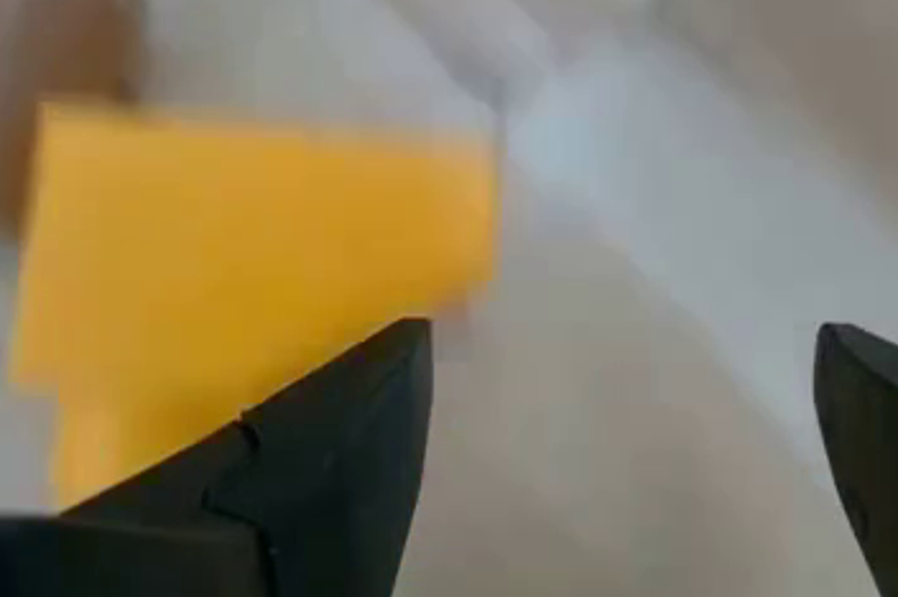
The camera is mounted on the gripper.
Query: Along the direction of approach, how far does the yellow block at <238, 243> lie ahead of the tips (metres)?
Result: 0.010 metres
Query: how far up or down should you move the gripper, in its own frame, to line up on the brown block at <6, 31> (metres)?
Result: 0.039 metres up
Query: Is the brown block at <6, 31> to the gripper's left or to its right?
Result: left
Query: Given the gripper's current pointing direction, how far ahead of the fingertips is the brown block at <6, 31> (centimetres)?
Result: 2.4 centimetres
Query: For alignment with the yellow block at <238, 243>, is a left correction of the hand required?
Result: yep
